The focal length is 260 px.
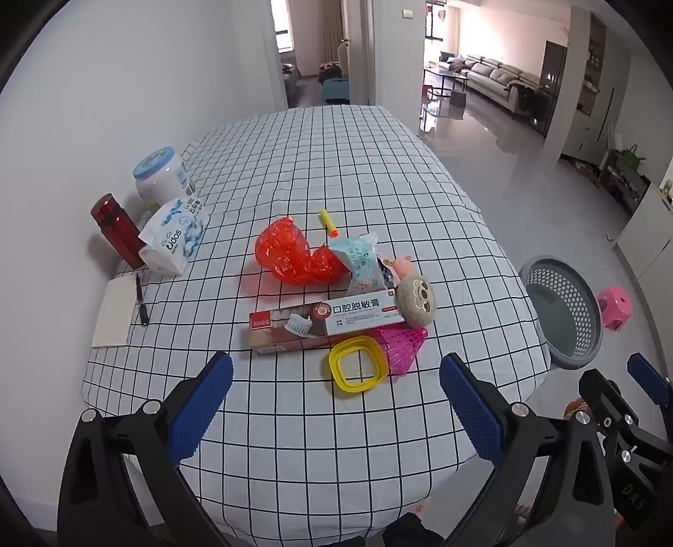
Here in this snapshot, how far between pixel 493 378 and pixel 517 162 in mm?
2878

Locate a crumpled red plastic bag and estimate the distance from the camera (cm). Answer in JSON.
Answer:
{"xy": [290, 255], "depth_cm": 38.2}

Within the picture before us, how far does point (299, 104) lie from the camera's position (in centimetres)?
312.0

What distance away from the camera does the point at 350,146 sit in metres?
0.683

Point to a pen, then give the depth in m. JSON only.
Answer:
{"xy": [144, 313], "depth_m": 0.393}

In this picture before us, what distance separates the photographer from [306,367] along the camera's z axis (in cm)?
33.9

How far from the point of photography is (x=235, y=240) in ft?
1.603

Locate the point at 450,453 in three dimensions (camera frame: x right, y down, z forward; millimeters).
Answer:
(148, 223, 255)

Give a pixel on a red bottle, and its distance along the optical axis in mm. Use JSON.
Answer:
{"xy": [118, 229], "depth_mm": 393}

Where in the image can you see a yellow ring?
(358,369)

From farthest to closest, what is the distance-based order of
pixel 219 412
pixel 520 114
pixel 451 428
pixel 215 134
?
pixel 520 114, pixel 215 134, pixel 219 412, pixel 451 428

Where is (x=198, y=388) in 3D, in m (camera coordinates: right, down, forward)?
(-0.052, 0.040, 0.082)

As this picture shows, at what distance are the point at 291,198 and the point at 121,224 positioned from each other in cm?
39.2

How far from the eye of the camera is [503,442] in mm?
57

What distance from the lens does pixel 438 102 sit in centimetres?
317.2

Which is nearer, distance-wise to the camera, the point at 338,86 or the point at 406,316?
the point at 406,316

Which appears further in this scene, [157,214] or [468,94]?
[468,94]

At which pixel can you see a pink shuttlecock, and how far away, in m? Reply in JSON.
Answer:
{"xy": [402, 343], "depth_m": 0.316}

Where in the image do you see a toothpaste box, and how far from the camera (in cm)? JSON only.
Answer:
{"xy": [324, 322], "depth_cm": 33.8}

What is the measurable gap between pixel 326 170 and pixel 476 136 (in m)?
2.880

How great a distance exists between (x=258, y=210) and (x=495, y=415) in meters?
0.558

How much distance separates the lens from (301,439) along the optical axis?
283mm

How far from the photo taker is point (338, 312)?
1.133 feet
